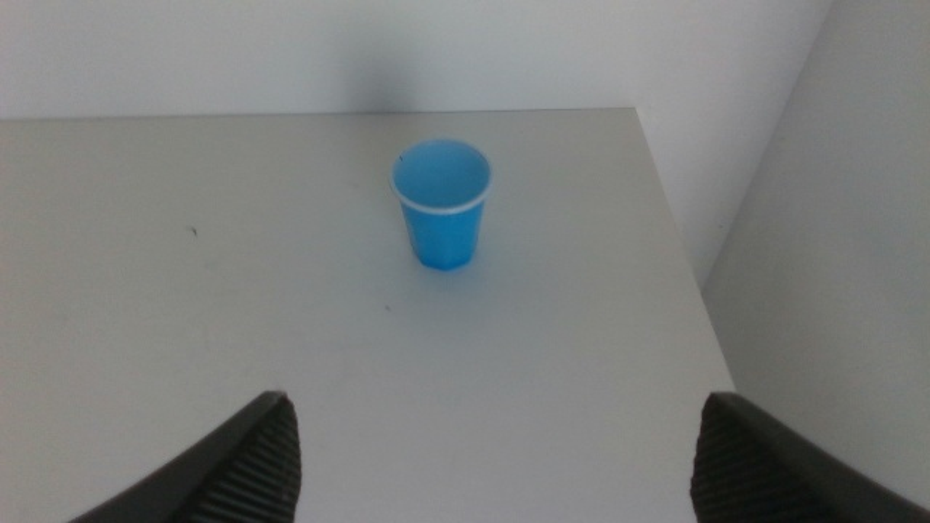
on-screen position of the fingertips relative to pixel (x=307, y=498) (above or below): above
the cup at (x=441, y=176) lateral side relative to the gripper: left
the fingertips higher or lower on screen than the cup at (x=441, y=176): lower
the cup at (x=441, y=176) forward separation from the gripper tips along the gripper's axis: 0.371 m
